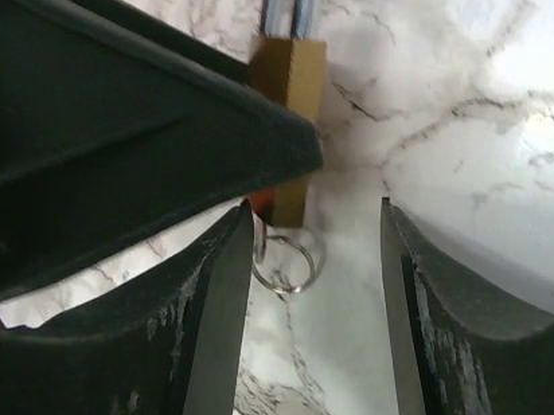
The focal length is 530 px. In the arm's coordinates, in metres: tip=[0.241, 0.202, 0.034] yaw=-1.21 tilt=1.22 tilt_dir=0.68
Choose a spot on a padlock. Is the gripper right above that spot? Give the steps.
Padlock: at (287, 65)
Where the gripper would land: (315, 221)
Offset right in the image ≈ 0.010 m (measured in the arm's xy plane; from this camera angle, the point appears left of the landing spot)
Offset up in the image ≈ 0.038 m
Image right, in the arm's axes = (cos(yaw), sin(yaw)) = (cos(-1.21), sin(-1.21)) = (0.353, -0.936)
Image up, in the arm's axes = (-sin(yaw), cos(yaw)) = (0.936, 0.353)
Move = offset right * image right + offset up * image up = 0.010 * (0.353, -0.936) + 0.038 * (0.936, 0.353) = (0.039, 0.004) m
Goal = tip + move = (0.241, 0.202) + (0.039, 0.004) = (0.280, 0.206) m
Length of the move = sqrt(0.039^2 + 0.004^2) = 0.039 m
Lined up (within 0.02 m)? 0.039 >= 0.02, so no
